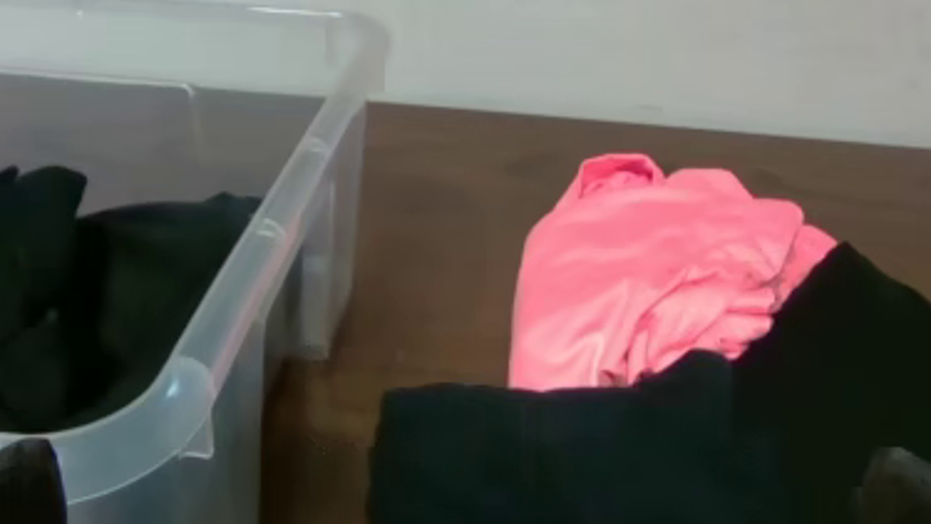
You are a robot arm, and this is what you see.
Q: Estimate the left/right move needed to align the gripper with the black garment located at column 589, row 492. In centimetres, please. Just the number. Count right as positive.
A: +4.1
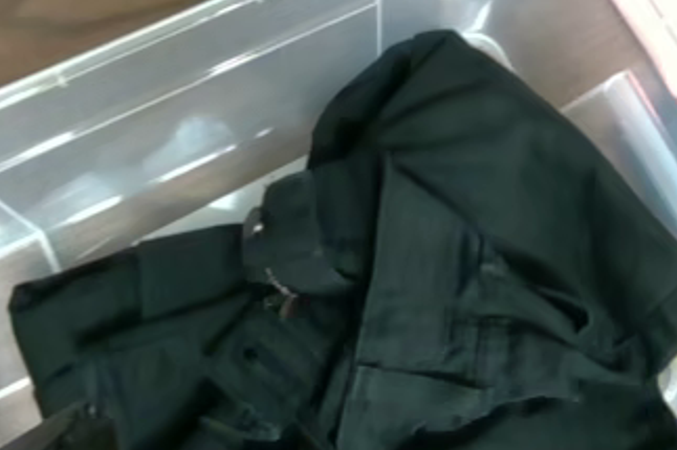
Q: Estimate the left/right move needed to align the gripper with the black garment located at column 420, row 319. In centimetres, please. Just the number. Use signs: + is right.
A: +1.8
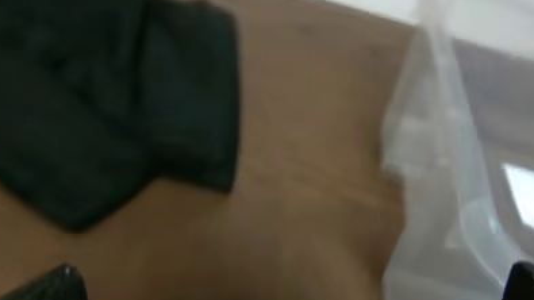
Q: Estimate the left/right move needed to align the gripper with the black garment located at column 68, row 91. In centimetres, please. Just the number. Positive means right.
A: -14.1
